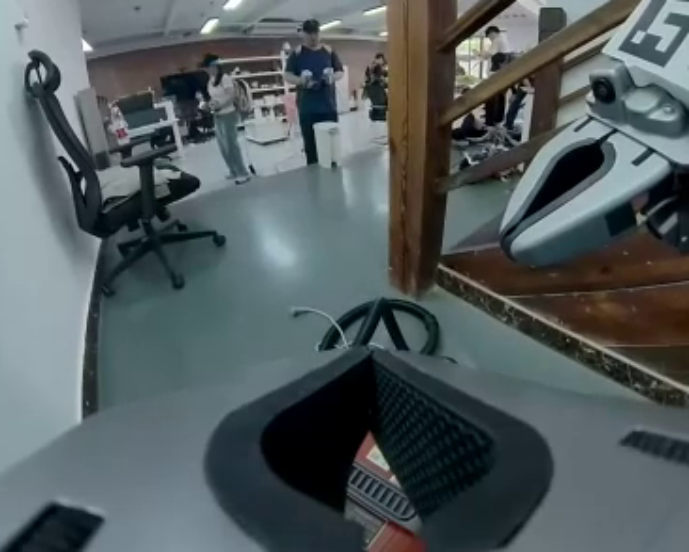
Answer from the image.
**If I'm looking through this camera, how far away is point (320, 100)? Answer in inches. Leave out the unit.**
96.0

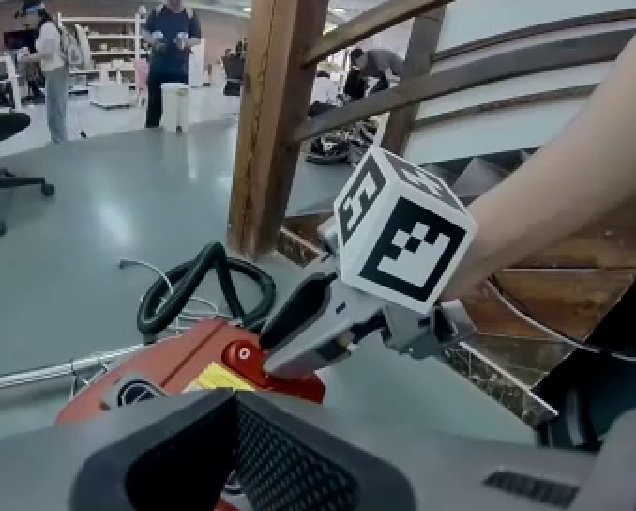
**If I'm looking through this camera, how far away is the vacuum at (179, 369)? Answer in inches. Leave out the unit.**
8.5

